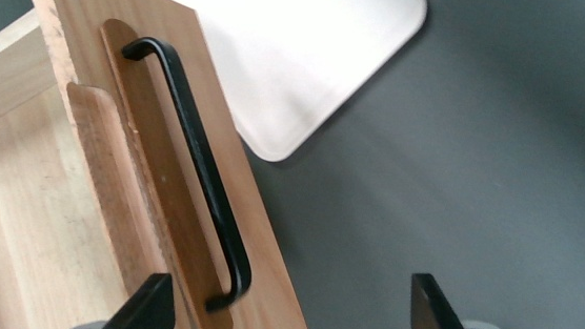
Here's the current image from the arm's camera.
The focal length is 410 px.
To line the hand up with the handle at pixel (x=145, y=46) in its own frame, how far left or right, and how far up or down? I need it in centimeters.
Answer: left by 8.8 centimeters, then up by 9.8 centimeters
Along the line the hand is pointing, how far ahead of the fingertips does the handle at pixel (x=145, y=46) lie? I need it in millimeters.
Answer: 93 millimeters
